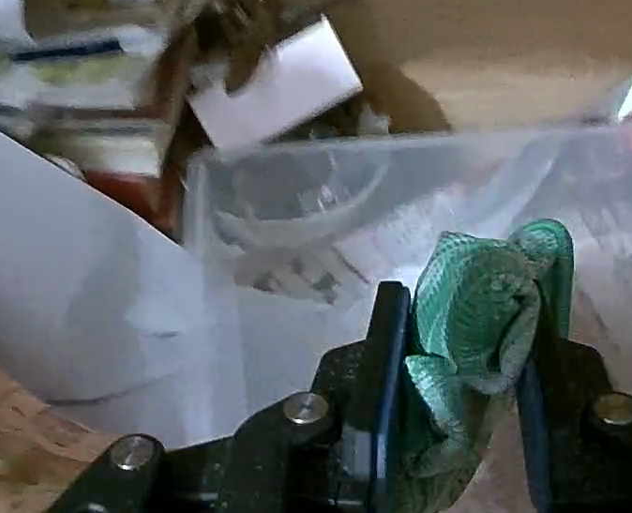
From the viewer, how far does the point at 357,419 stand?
0.083 metres

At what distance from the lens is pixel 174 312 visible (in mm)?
244

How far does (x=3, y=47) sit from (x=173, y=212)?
0.343 ft

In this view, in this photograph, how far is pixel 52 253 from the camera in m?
0.200

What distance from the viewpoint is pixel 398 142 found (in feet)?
0.709

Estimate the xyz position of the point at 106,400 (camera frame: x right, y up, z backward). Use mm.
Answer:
(-87, -60, -219)

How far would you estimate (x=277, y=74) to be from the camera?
0.781ft

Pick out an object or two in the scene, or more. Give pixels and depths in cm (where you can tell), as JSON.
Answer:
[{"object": "small box", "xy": [277, 83], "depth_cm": 24.0}, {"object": "bunched green knitted cloth", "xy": [492, 309], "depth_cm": 9.4}, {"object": "clear plastic bin", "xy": [295, 168]}]

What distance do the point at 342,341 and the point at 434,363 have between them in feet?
0.498

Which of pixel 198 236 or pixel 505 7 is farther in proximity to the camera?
pixel 505 7

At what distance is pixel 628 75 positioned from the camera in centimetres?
32.8

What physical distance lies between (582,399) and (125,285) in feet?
0.625

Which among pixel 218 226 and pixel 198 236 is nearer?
pixel 198 236

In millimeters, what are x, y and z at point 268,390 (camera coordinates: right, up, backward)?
(-20, -54, -227)

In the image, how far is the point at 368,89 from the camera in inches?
12.82

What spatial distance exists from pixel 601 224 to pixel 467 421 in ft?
0.769

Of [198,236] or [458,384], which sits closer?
[458,384]

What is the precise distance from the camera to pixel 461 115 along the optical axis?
346 mm
